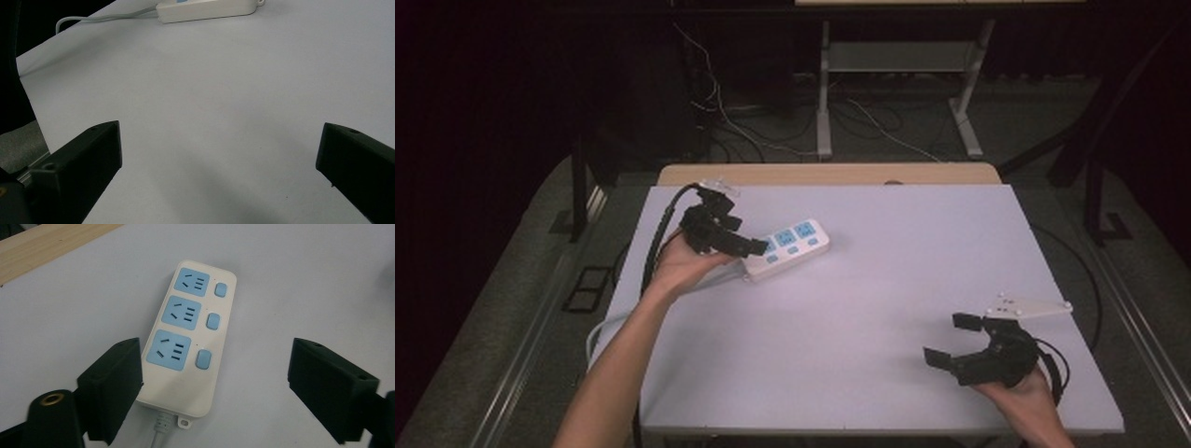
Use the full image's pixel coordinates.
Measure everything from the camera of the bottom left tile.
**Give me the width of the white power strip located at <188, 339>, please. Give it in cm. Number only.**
7.1

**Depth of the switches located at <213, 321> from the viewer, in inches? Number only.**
8.0

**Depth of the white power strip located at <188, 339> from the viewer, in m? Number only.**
0.193

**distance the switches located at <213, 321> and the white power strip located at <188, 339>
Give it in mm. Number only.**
32

